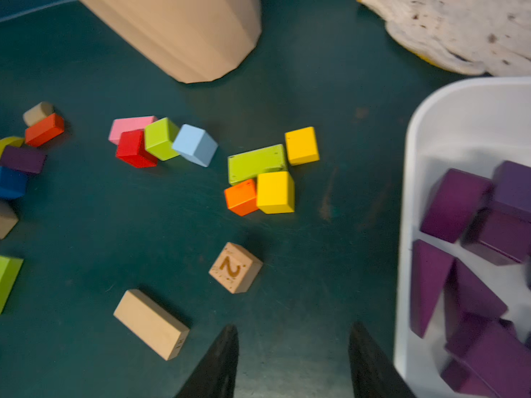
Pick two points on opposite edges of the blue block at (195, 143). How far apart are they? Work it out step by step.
Physical size ≈ 3.4 cm
Edge pixels: (188, 159), (202, 129)
Size in pixels = √((202 − 188)² + (159 − 129)²) = 33 px
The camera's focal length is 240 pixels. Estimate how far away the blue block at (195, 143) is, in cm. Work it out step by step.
Depth = focal length × physical size ÷ size in pixels = 240 × 3.4 ÷ 33 = 24.7 cm
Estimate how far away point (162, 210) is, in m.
0.28
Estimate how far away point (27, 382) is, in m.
0.25
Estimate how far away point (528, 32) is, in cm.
23.6
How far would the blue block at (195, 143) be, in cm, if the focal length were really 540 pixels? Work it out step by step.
Depth = focal length × physical size ÷ size in pixels = 540 × 3.4 ÷ 33 = 55.6 cm
